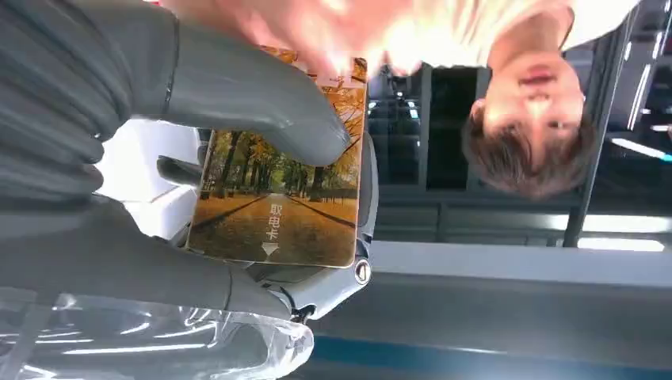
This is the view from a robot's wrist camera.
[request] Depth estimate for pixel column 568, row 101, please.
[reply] 560 mm.
